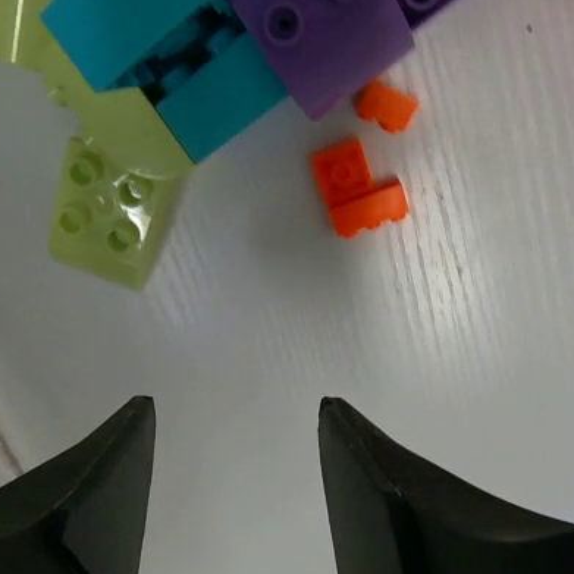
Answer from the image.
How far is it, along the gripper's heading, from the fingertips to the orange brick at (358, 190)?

70 millimetres.

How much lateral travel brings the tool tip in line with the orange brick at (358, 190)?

39 millimetres to the right.

